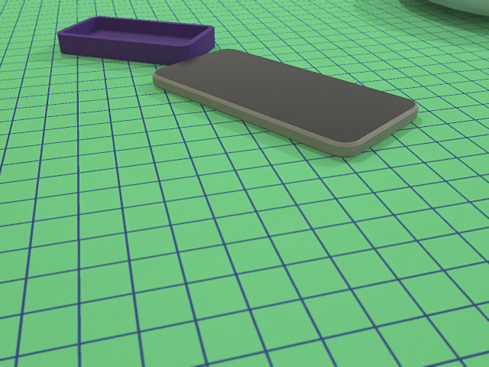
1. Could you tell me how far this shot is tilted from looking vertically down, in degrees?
59°
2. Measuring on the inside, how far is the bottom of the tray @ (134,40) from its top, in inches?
0.4 inches
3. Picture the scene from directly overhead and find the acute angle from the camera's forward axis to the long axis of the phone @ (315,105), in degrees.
46°
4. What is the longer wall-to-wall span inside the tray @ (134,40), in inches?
4.0 inches
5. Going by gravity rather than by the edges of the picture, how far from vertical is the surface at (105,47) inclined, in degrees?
0°
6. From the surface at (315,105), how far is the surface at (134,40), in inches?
6.1 inches
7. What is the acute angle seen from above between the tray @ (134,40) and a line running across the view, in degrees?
19°
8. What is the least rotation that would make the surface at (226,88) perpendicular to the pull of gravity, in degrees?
0°
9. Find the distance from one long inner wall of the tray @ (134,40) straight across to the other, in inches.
1.9 inches
